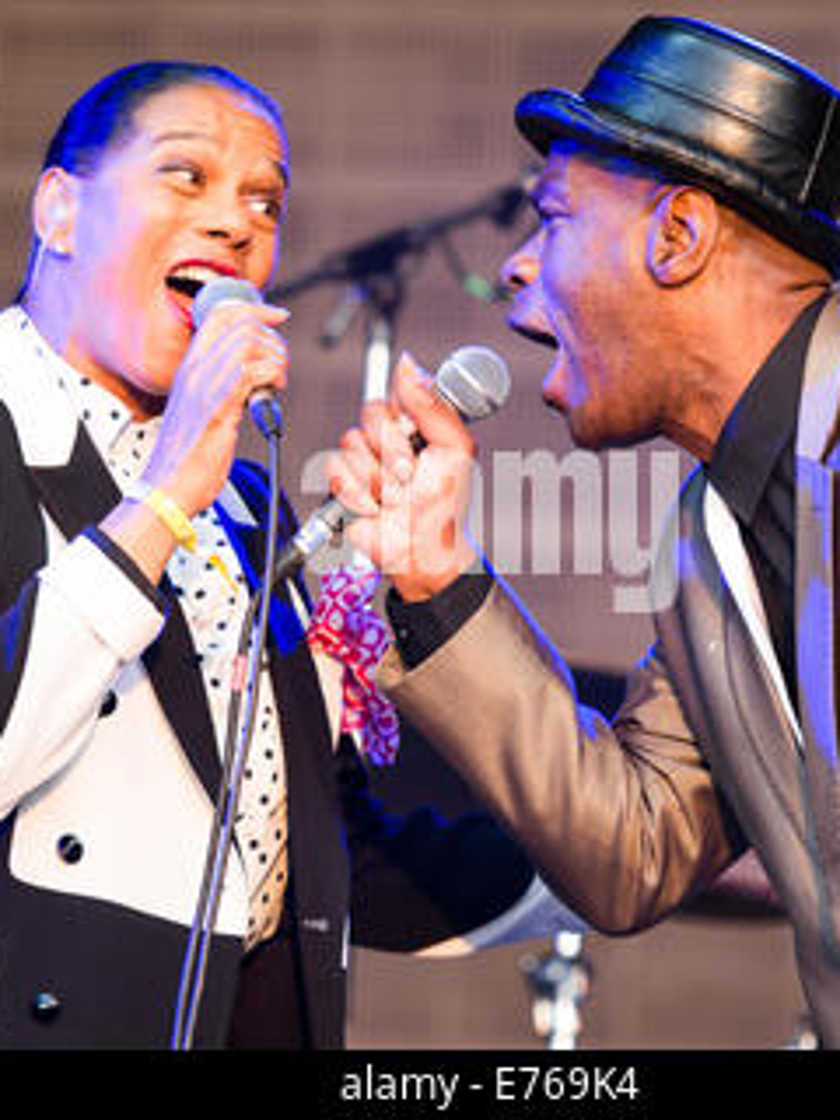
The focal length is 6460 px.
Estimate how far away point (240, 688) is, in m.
3.86
